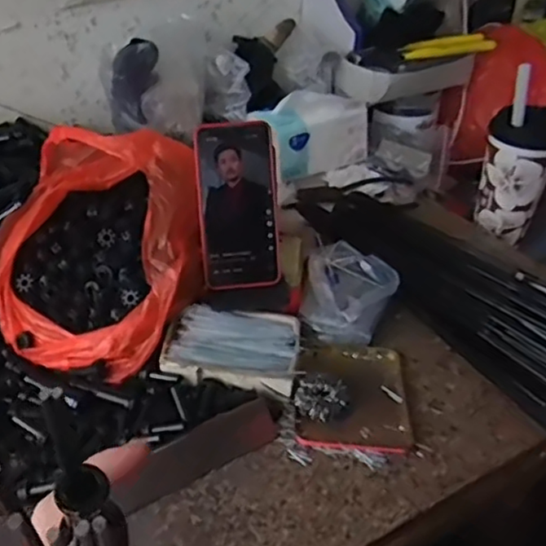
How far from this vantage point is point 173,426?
1.845 feet

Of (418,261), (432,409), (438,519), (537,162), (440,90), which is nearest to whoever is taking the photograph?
(438,519)

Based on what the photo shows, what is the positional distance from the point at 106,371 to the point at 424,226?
42.8 cm

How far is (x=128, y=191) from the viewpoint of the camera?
0.710 m

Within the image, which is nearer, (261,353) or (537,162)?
(261,353)

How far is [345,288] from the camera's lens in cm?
69.6

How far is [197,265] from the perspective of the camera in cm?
63.8

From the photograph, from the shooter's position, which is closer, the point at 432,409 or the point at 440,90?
the point at 432,409

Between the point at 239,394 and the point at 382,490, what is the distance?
0.142 meters

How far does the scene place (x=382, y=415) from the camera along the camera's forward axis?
1.988ft

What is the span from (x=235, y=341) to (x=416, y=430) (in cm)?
18.0

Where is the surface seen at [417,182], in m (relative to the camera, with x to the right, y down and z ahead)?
(0.195, -0.126, 0.909)

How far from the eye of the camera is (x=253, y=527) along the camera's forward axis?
514 millimetres

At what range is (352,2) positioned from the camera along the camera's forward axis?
101.3 cm

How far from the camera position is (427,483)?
0.556m

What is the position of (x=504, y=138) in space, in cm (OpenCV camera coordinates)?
(27.5, -16.2, 80.5)

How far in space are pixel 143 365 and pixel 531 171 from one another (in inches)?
20.84

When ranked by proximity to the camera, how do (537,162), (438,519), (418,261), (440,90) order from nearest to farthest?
(438,519), (418,261), (537,162), (440,90)

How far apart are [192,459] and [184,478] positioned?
0.017 m

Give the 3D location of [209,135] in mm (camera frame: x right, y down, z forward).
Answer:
(-65, -136, 626)

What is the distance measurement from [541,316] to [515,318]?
2.7 centimetres

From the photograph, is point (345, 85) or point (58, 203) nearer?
point (58, 203)

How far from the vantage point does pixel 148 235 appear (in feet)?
2.027
